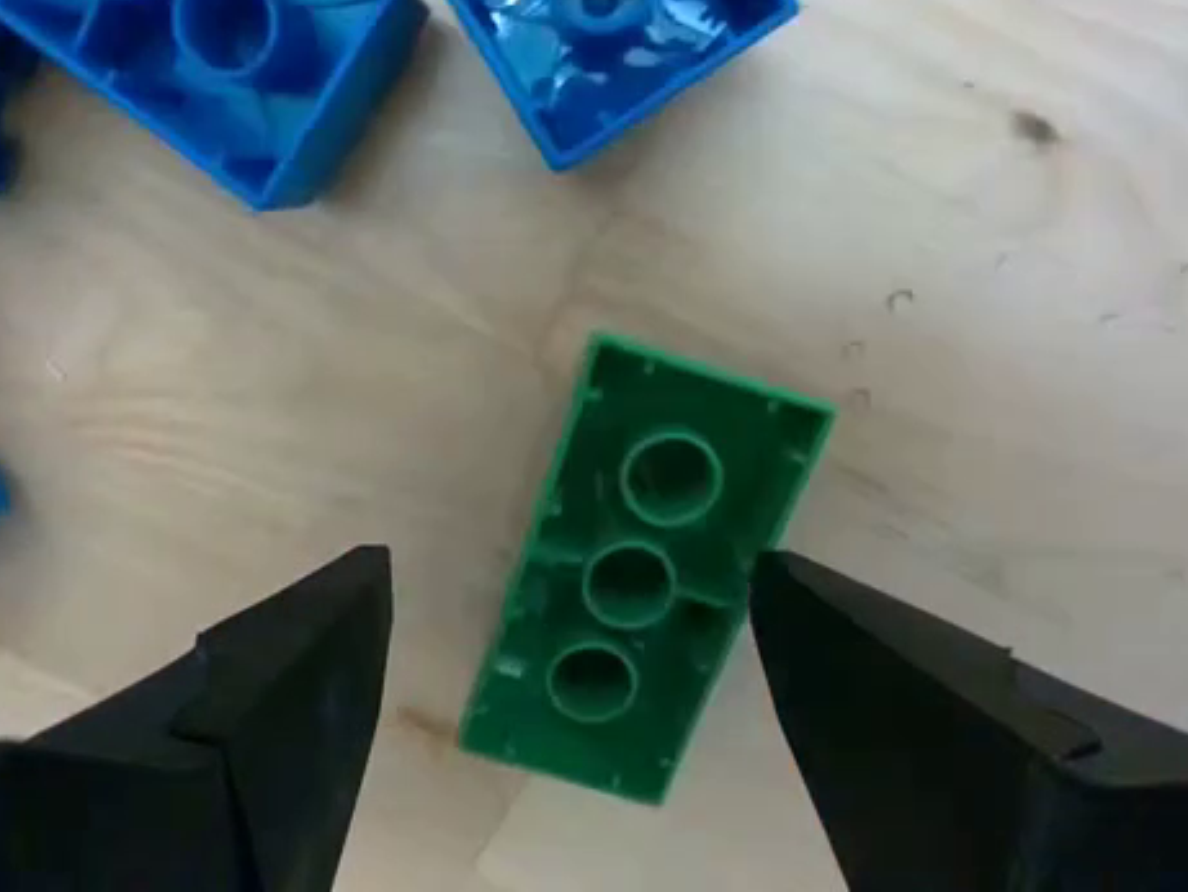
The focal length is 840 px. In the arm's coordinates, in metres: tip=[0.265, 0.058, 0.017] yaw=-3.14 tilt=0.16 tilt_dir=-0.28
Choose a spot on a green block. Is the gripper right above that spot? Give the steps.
Green block: pixel (691, 444)
Where the gripper would land: (587, 567)
Gap right in the picture ≈ 0.012 m
Gap up in the picture ≈ 0.017 m
Picture right, in the arm's axes = (cos(yaw), sin(yaw)) = (cos(-3.14), sin(-3.14)) = (-1.000, -0.002)
Picture up, in the arm's axes = (-sin(yaw), cos(yaw)) = (0.002, -1.000)
Move = gap right × picture right + gap up × picture up = 0.012 × (-1.000, -0.002) + 0.017 × (0.002, -1.000) = (-0.012, -0.017) m
New position = tip + move = (0.265, 0.058) + (-0.012, -0.017) = (0.253, 0.041) m
Distance to move = √((-0.012)² + (-0.017)²) = 0.021 m
Lined up (within 0.02 m)? 0.021 ≥ 0.02, so no
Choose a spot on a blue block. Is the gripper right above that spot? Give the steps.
Blue block: pixel (599, 37)
Where the gripper would land: (587, 567)
Gap right in the picture ≈ -0.001 m
Gap up in the picture ≈ 0.064 m
Picture right, in the arm's axes = (cos(yaw), sin(yaw)) = (cos(-3.14), sin(-3.14)) = (-1.000, -0.002)
Picture up, in the arm's axes = (-sin(yaw), cos(yaw)) = (0.002, -1.000)
Move = gap right × picture right + gap up × picture up = -0.001 × (-1.000, -0.002) + 0.064 × (0.002, -1.000) = (0.001, -0.064) m
New position = tip + move = (0.265, 0.058) + (0.001, -0.064) = (0.266, -0.006) m
Distance to move = √(0.001² + (-0.064)²) = 0.064 m
Lined up (within 0.02 m)? 0.064 ≥ 0.02, so no
